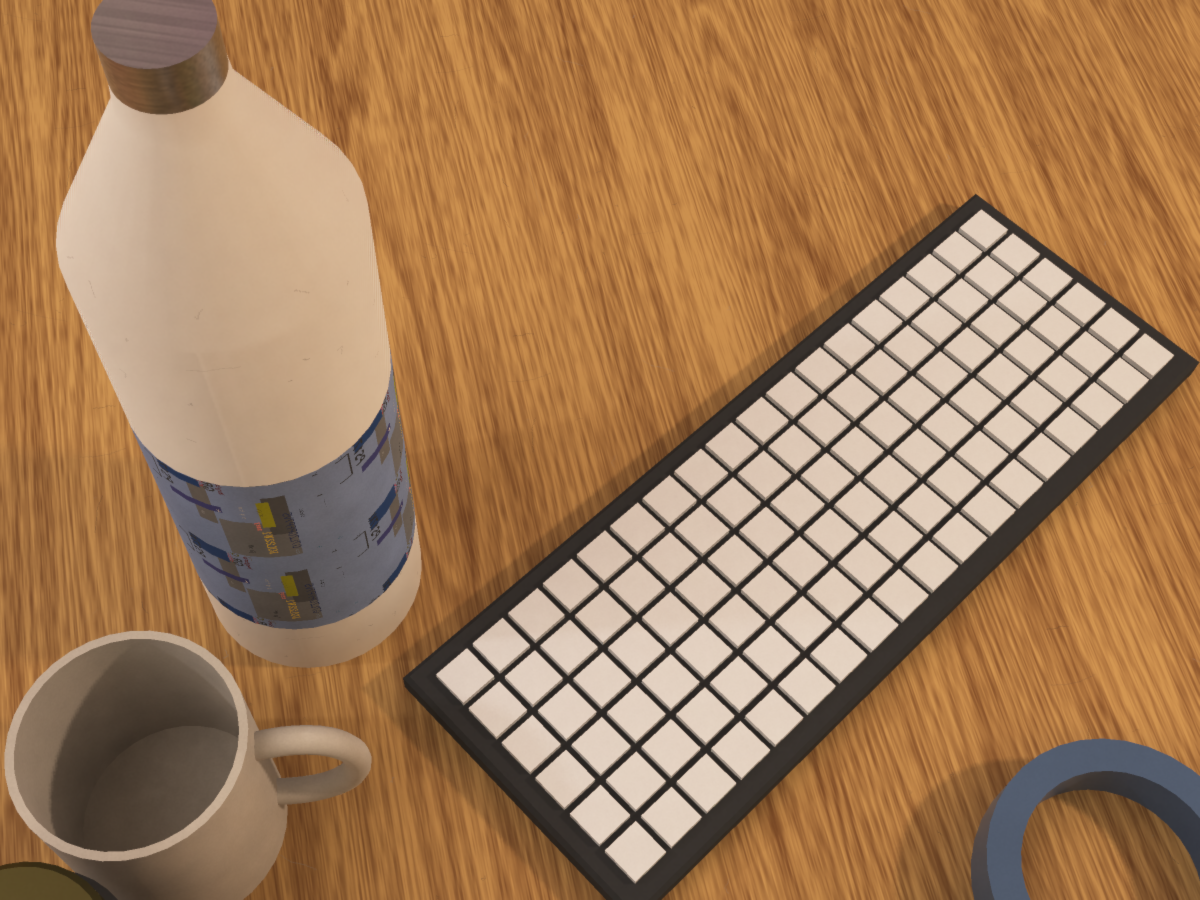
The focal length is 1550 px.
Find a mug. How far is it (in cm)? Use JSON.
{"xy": [158, 766], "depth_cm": 59.6}
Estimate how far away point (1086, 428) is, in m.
0.670
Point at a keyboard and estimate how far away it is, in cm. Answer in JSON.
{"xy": [794, 550], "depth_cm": 63.7}
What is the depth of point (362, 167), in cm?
74.9
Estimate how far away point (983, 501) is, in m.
0.651
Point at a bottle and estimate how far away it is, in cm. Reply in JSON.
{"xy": [244, 337], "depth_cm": 42.0}
